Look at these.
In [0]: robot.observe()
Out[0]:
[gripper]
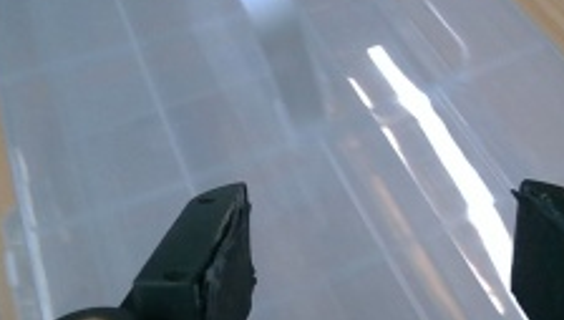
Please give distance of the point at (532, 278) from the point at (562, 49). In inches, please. 15.6 inches
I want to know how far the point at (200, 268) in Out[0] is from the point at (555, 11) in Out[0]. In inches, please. 18.4 inches
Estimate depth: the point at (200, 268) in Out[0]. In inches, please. 3.0 inches
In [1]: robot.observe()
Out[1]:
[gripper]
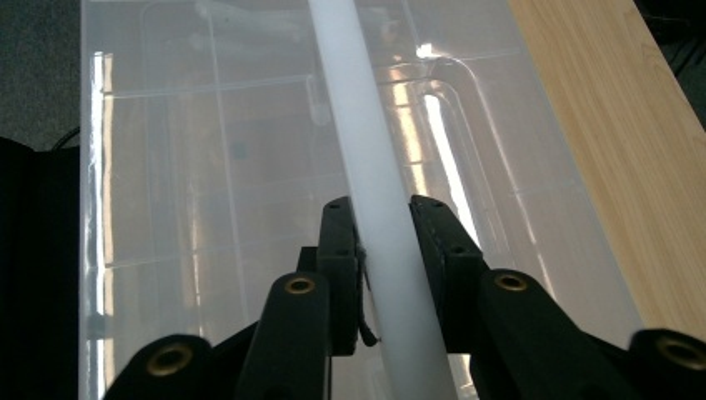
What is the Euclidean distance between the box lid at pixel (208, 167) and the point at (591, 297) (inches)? 13.9 inches
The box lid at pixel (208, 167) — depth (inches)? 12.2 inches
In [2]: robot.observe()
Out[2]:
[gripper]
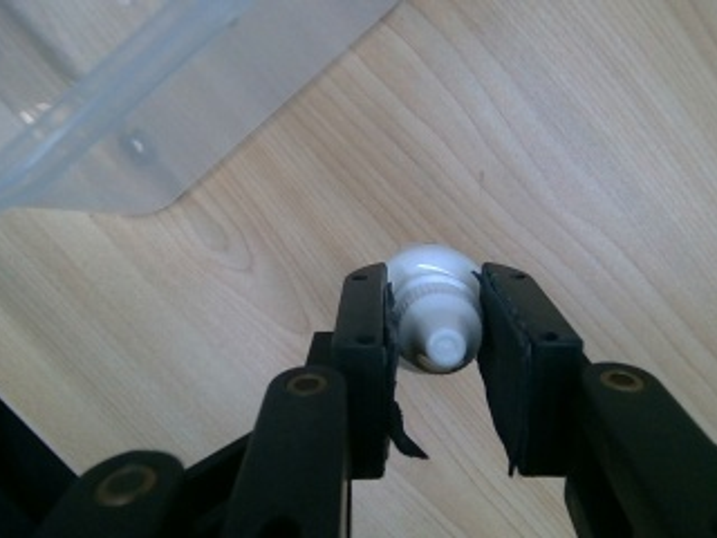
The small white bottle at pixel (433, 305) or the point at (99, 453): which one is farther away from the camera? the point at (99, 453)
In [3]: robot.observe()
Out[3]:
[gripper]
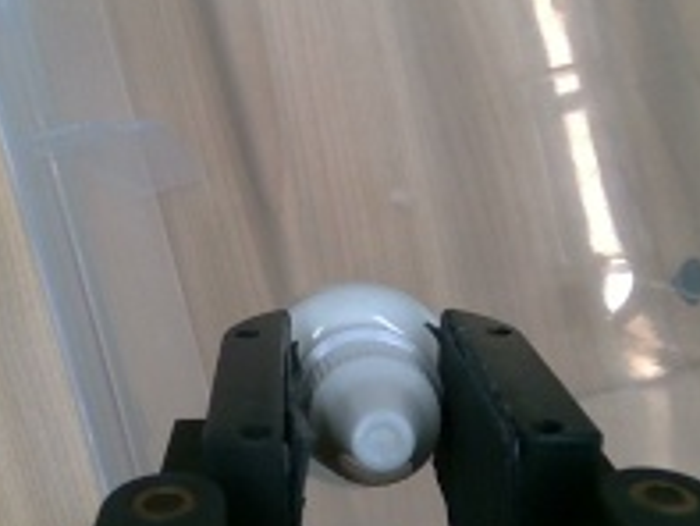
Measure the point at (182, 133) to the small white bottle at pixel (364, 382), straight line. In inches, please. 5.8 inches
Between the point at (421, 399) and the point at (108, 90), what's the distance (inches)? 6.4 inches
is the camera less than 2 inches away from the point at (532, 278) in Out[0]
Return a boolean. false
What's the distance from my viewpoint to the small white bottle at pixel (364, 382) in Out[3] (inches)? 3.7 inches
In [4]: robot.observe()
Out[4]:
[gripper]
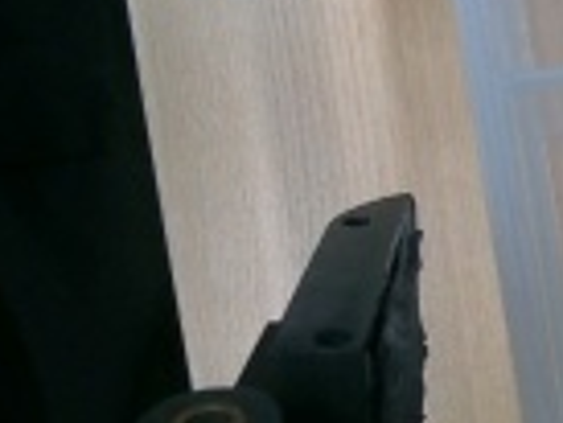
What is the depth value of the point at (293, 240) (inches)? 8.2 inches
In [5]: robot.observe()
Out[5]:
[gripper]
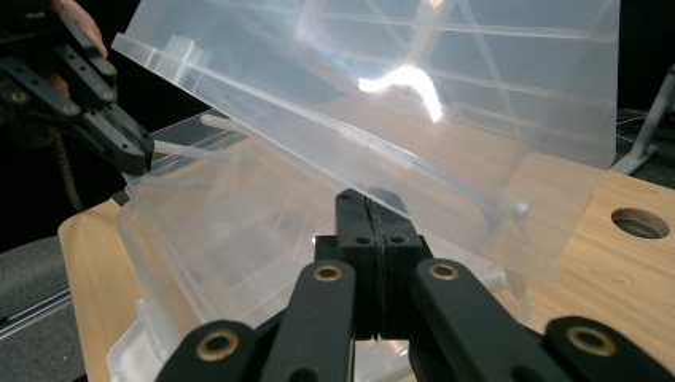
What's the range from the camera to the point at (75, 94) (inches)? 8.7 inches
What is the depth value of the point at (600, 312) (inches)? 11.8 inches
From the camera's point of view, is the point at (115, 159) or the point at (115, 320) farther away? the point at (115, 320)
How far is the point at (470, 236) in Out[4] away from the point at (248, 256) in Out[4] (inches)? 2.0 inches
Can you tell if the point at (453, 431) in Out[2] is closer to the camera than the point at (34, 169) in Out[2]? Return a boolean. false
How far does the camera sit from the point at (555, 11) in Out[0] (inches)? 17.7 inches
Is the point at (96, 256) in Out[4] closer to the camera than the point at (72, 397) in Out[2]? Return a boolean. false
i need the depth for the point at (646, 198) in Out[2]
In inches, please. 8.3 inches
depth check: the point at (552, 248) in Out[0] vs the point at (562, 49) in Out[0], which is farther the point at (562, 49) in Out[0]
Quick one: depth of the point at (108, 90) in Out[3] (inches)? 8.7 inches
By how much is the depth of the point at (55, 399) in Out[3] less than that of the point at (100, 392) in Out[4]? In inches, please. 2.3 inches
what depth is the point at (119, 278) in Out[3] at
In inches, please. 8.7 inches
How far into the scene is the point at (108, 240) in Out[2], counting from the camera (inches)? 8.5 inches
